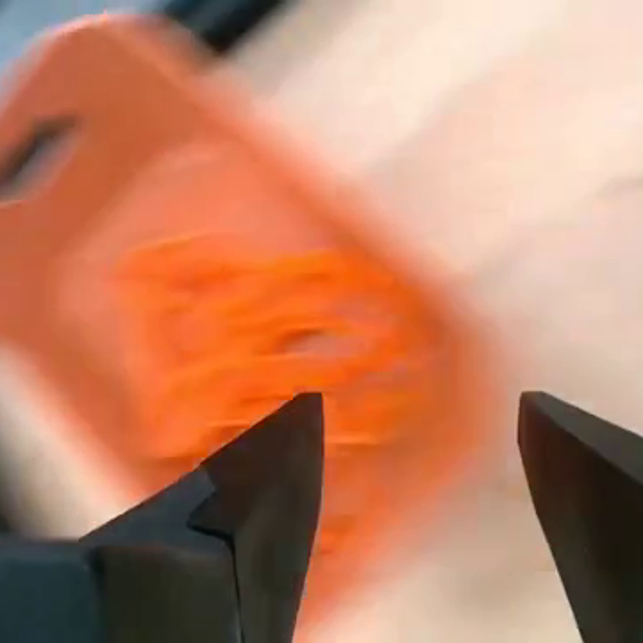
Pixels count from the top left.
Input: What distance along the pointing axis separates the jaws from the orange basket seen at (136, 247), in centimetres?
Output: 10.1cm
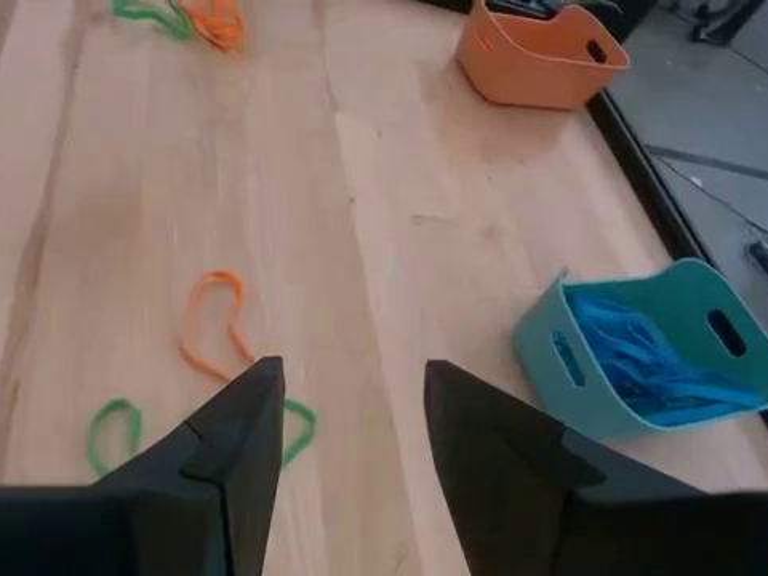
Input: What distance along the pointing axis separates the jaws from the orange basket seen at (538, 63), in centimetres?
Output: 39.9cm
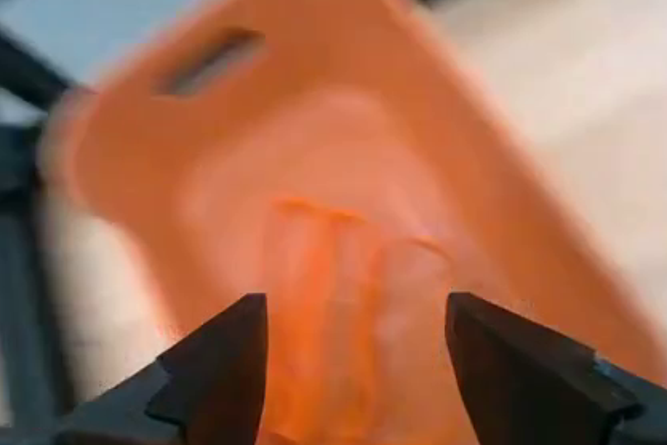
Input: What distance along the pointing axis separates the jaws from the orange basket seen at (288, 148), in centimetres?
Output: 8.8cm
